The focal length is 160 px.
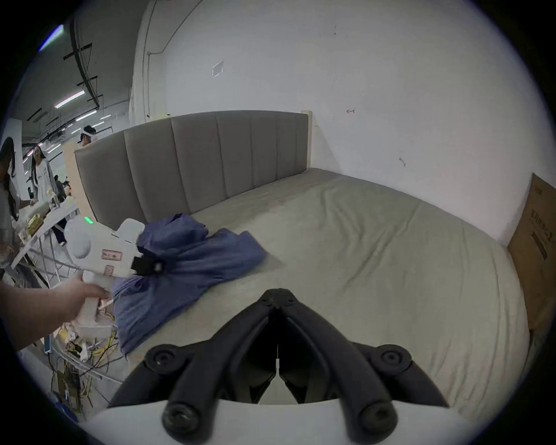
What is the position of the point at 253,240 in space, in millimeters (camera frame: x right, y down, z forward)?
(-63, 46, 415)

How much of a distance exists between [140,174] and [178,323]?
1.396ft

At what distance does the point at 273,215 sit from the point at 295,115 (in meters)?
0.637

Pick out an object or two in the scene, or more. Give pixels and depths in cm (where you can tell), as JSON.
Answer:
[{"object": "bed", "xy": [376, 256], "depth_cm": 36.6}, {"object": "cardboard box", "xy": [539, 249]}]

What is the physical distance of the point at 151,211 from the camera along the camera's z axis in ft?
1.432

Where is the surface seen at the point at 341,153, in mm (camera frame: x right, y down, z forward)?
(390, -423, 909)

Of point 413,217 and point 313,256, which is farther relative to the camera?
point 413,217

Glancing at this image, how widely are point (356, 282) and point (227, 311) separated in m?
0.265

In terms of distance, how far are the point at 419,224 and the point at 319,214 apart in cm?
40.8

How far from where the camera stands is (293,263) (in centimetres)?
36.6

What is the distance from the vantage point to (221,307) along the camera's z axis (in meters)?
0.270

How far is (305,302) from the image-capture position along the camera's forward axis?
282 mm

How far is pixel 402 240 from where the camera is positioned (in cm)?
41.1

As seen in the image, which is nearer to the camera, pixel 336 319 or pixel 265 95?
pixel 336 319

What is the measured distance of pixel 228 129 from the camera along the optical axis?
54.6 cm

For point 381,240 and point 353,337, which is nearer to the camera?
point 353,337

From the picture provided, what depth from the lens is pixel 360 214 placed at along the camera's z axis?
0.541 m

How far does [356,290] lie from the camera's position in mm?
294
